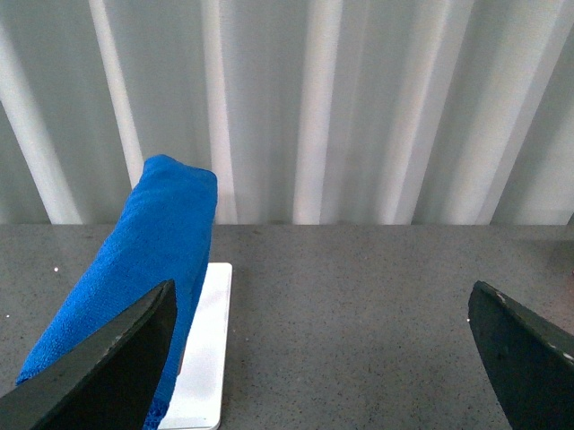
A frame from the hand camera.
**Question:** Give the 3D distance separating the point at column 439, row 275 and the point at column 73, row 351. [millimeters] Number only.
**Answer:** 562

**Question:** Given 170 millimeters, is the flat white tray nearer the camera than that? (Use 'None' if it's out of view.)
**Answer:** Nope.

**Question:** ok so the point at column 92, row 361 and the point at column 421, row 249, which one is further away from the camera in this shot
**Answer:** point at column 421, row 249

